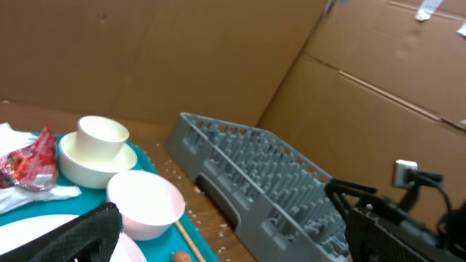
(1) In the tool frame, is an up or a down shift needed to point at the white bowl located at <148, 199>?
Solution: It's down.
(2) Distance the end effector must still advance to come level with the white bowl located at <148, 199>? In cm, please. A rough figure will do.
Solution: Estimated 22 centimetres.
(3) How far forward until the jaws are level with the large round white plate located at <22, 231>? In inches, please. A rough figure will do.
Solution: Close to 4 inches.
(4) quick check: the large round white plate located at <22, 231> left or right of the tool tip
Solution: I'm going with left.
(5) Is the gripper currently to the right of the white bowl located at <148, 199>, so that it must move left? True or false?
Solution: True
